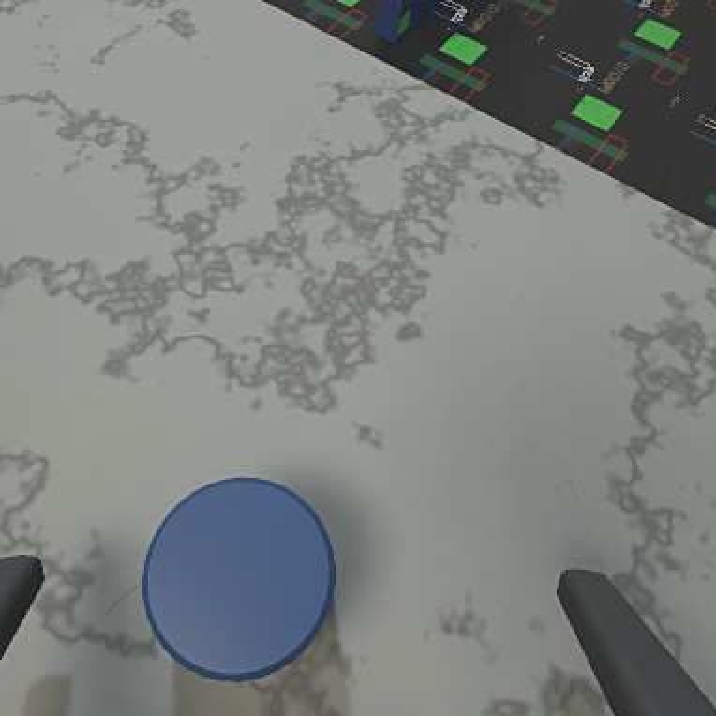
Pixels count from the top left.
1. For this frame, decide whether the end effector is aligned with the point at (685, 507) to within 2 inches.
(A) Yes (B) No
B
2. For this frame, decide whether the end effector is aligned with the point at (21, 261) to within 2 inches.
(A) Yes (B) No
B
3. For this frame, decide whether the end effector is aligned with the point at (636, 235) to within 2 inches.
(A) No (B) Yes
A
